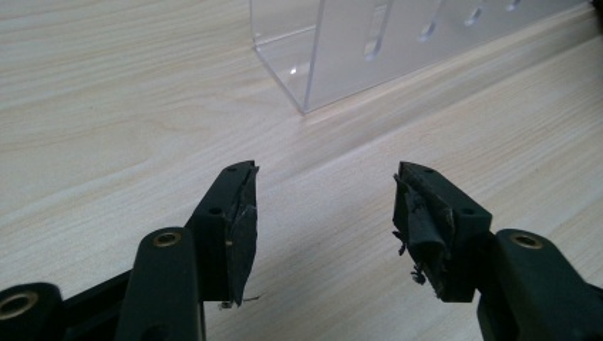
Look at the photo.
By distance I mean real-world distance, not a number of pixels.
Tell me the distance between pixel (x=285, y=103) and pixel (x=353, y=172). 5.8 cm
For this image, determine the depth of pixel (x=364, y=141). 17.4 cm
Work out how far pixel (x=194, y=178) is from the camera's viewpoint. 15.2 cm
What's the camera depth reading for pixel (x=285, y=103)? 18.2 cm
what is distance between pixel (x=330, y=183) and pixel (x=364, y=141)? 3.5 cm
